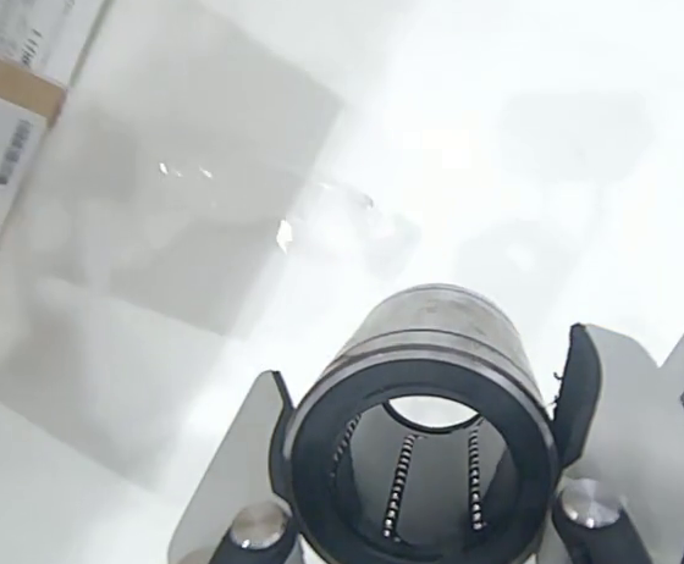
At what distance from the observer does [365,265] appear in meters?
0.310

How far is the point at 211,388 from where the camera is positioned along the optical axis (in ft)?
1.055

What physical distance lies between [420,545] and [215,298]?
0.773 ft

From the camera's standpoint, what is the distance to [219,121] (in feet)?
1.045

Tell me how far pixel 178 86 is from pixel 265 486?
268mm

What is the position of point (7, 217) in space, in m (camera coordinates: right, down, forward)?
(-0.172, -0.031, 0.334)

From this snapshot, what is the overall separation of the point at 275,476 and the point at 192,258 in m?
0.237

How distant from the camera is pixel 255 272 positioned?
1.042 ft

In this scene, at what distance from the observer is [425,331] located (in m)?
0.104

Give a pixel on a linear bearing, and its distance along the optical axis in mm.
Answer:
(439, 335), 103 mm

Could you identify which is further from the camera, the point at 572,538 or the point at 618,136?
the point at 618,136

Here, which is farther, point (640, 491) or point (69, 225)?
point (69, 225)

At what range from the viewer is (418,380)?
0.095 m

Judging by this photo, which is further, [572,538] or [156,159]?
[156,159]

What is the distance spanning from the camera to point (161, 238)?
324 millimetres

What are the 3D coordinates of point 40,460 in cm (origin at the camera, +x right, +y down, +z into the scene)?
(-16.7, 9.9, 33.5)

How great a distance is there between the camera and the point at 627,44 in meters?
0.289

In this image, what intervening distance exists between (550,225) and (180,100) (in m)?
0.195
